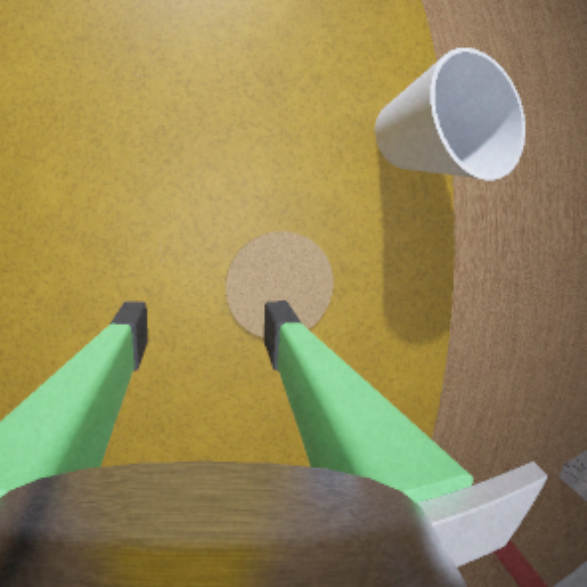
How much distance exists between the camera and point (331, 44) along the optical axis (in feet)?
0.93

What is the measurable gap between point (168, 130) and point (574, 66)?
215.2 cm

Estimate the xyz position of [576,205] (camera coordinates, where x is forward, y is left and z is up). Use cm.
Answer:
(147.7, -142.6, 34.8)

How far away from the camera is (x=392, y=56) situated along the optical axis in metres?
0.30

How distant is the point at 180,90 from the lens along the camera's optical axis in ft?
0.87

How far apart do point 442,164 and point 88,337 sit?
31.7 cm

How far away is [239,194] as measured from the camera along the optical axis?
0.30 m

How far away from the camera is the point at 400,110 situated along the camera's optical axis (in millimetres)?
250

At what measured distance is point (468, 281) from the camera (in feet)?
4.54

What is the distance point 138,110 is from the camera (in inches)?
10.23

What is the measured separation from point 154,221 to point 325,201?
145mm

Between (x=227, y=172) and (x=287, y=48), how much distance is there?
0.12m

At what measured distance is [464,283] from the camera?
1.38 meters

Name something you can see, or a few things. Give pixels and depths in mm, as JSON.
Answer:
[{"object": "cup", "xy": [464, 118], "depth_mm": 274}, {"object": "coaster", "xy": [279, 277], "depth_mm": 317}]

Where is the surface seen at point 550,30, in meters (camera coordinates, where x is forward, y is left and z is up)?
(1.257, -1.389, 1.166)
